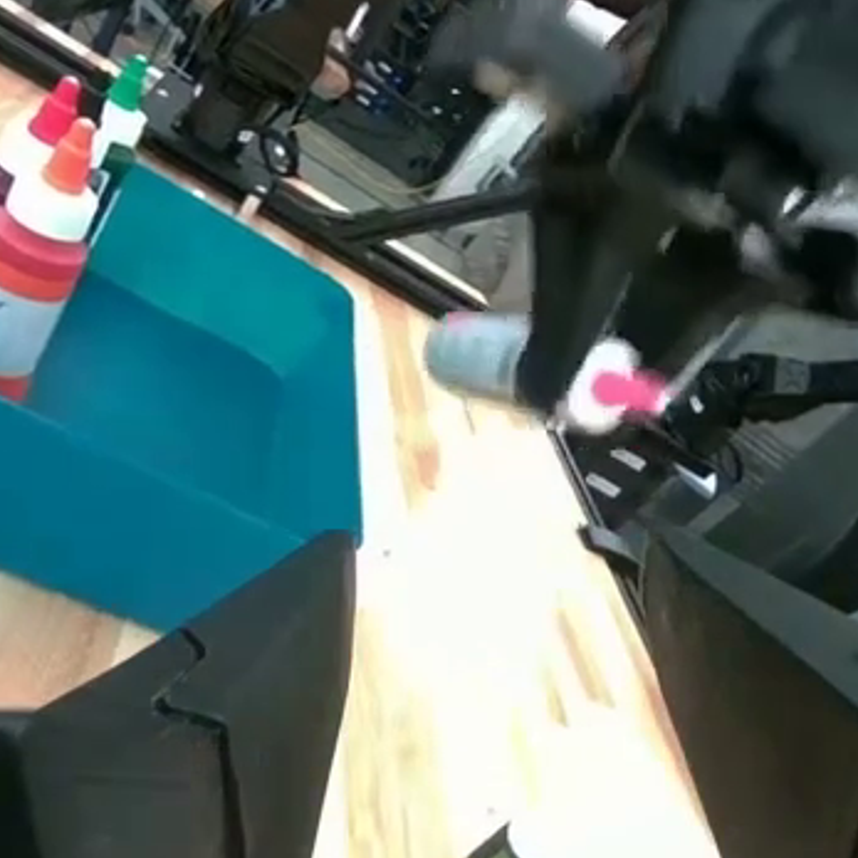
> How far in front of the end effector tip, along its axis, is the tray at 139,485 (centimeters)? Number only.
12.8
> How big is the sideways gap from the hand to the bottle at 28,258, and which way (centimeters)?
left 15.3
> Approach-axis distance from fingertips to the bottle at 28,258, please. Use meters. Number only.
0.188
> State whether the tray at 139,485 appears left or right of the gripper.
left
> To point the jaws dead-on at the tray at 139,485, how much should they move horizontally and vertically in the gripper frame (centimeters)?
left 10.0; down 4.5
